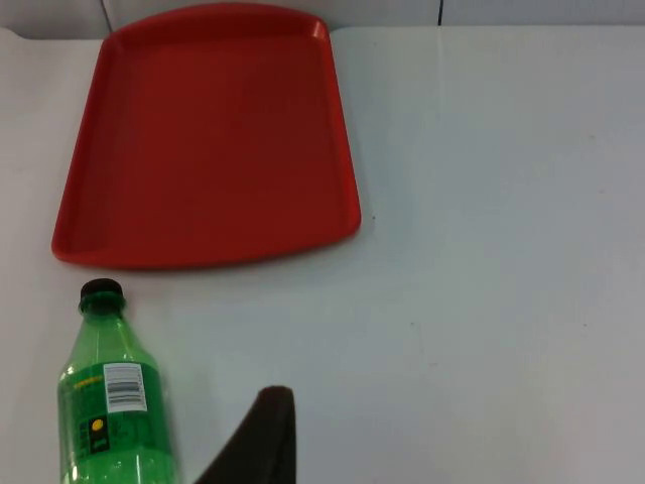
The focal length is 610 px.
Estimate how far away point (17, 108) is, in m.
0.657
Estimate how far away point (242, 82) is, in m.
0.668
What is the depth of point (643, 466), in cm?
38.5
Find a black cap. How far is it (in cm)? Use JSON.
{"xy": [95, 286], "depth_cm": 44.2}
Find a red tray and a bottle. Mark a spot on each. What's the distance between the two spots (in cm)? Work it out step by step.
Red tray: at (212, 160), depth ≈ 58.7 cm
Bottle: at (113, 431), depth ≈ 36.1 cm
Difference across the image ≈ 19.5 cm
Depth difference = 58.7 - 36.1 = 22.6 cm
Total distance = √(difference across the image² + depth difference²) = √(19.5² + 22.6²) = 29.8 cm
